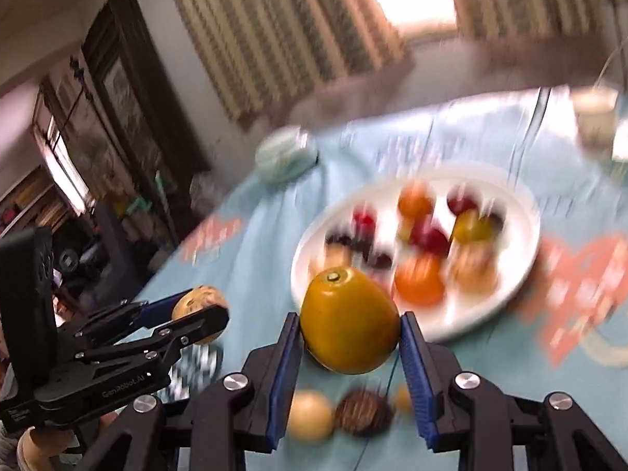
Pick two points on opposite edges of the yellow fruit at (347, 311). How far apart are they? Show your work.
Real size ≈ 4.2 cm
Opposite edges: (335, 266), (364, 373)
Size in the image = √((364 - 335)² + (373 - 266)²) = 111 px
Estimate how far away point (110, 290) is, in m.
1.613
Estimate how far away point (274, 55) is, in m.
1.132
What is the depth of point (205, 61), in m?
1.177
